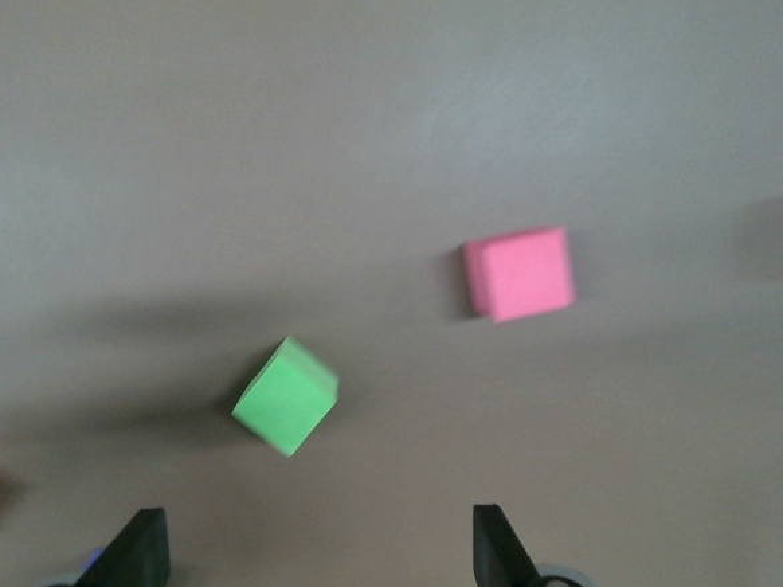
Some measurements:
If the green block @ x=292, y=392 were turned to face the pink-red cube @ x=519, y=272, would it be facing to the right or left in the photo?
1: left
2: right
Answer: 2
Turned upside down by a half turn, would the image show the pink-red cube @ x=519, y=272 in its right half?
1: no
2: yes
Answer: 1
A curtain is raised over the photo from its bottom edge. Which of the green block @ x=292, y=392 or the pink-red cube @ x=519, y=272 gets covered first?
1: the green block
2: the pink-red cube
Answer: 1
